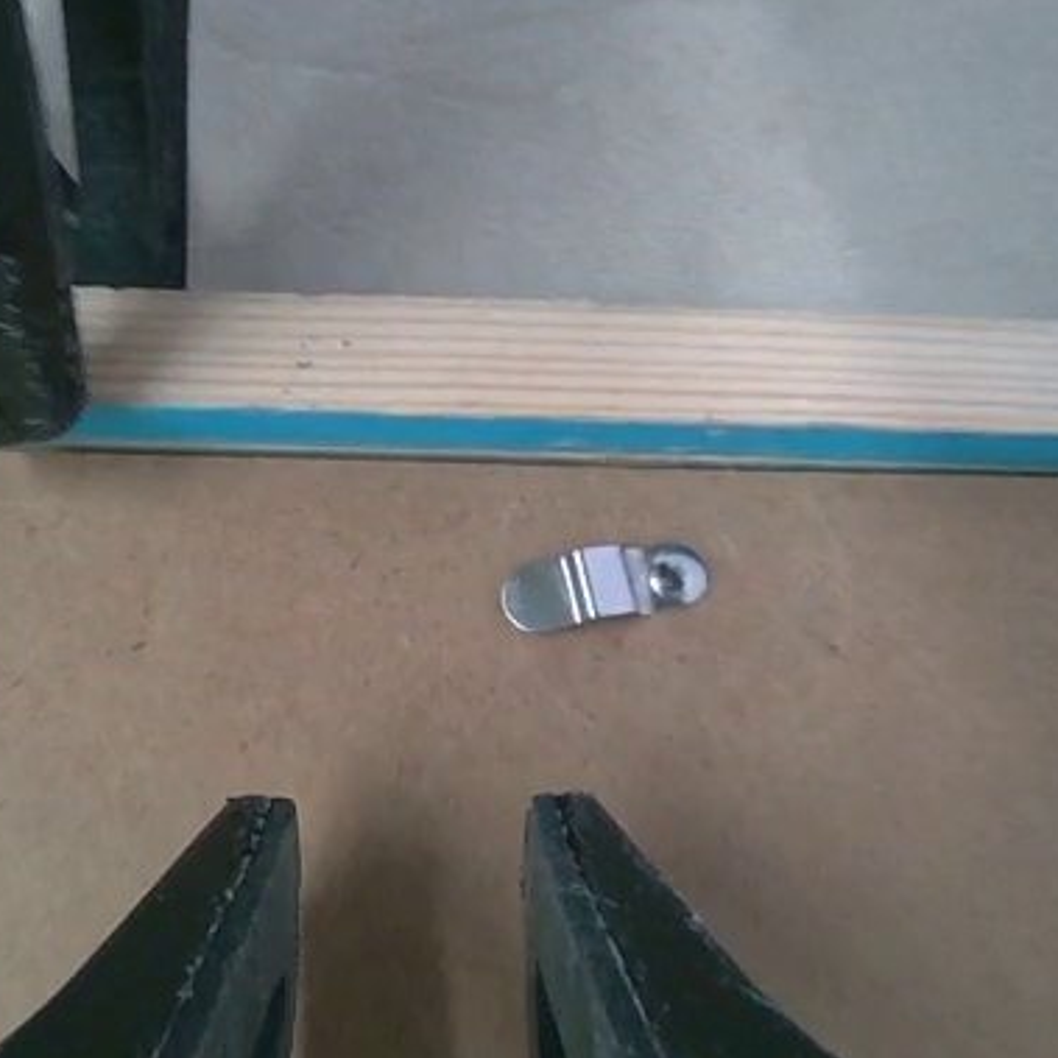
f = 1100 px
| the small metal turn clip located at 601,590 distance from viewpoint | 11.9 centimeters |
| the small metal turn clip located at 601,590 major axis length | 2.3 centimeters |
